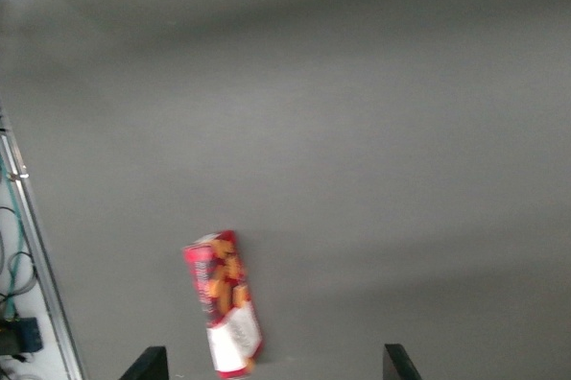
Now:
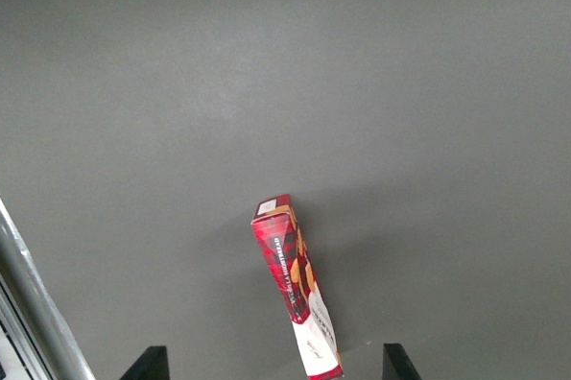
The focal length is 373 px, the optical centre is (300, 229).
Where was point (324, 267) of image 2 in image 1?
[259, 291]
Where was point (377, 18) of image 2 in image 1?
[307, 106]
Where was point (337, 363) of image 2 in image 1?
[243, 365]
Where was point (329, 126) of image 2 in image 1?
[267, 182]
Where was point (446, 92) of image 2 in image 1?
[361, 164]
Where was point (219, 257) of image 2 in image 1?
[179, 272]
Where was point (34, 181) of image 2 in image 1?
[59, 201]
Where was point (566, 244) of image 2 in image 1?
[466, 300]
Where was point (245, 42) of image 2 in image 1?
[209, 117]
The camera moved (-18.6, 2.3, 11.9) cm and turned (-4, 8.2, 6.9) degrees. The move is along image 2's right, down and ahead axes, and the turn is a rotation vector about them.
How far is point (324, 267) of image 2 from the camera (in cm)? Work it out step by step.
In image 1: (259, 291)
Lens distortion: small
Without the rotation = (259, 291) rotated by (4, -8.2, -6.9) degrees = (211, 274)
Parallax in x = 211 - 324 = -113 px
Pixels from centre = 211 - 300 = -89 px
Depth = (focal length × move right - pixels from centre × move ahead) / parallax = (373 × (-18.6) - (-89) × 11.9) / (-113) = (-6937.8 - (-1059.1)) / (-113) = -5878.7 / (-113) = 52.0 cm
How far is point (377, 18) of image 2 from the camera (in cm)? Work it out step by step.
In image 1: (307, 106)
Lens distortion: small
Without the rotation = (307, 106) rotated by (4, -8.2, -6.9) degrees = (236, 78)
Parallax in x = 236 - 377 = -141 px
Pixels from centre = 236 - 300 = -64 px
Depth = (focal length × move right - pixels from centre × move ahead) / parallax = (373 × (-18.6) - (-64) × 11.9) / (-141) = (-6937.8 - (-761.6)) / (-141) = -6176.2 / (-141) = 43.8 cm
